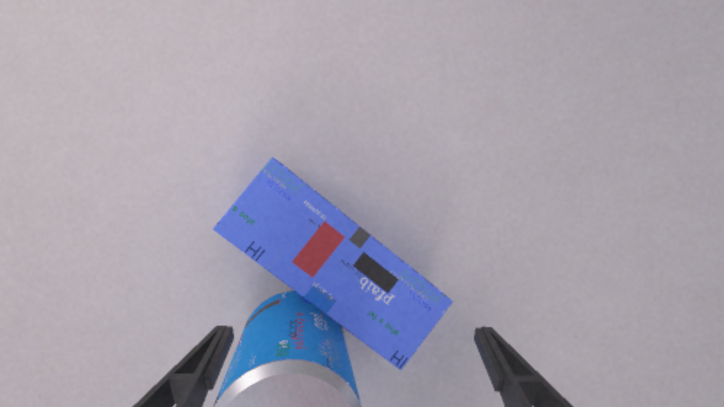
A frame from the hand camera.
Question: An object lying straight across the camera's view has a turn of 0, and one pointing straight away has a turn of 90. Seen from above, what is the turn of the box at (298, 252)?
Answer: around 39°

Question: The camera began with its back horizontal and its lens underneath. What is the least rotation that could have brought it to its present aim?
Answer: around 10°

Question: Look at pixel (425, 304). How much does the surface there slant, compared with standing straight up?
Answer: around 90°

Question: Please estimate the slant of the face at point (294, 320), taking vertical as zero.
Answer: around 0°

